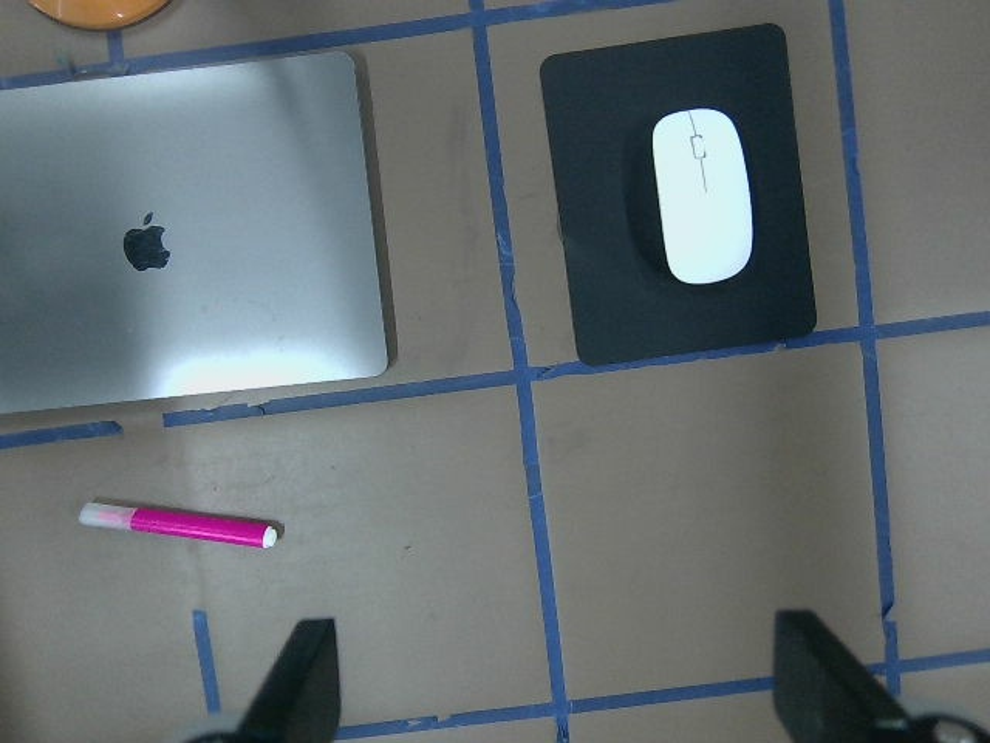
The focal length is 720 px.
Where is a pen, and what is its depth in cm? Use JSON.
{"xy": [98, 514], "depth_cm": 50.2}
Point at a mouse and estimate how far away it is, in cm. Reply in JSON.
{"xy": [699, 163], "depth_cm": 46.2}
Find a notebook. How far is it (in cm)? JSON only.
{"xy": [187, 236], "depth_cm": 48.6}
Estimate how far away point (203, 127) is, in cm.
48.0
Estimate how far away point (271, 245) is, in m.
0.486
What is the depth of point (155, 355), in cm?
49.1
